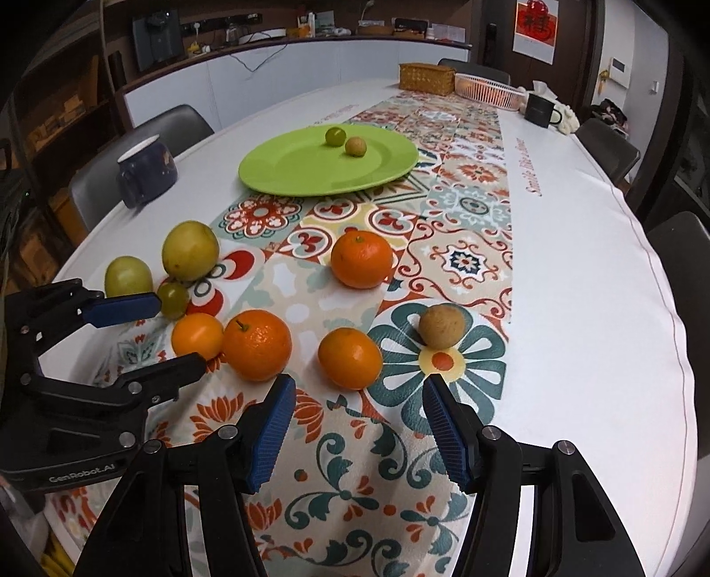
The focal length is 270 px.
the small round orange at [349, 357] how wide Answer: About 1.2 inches
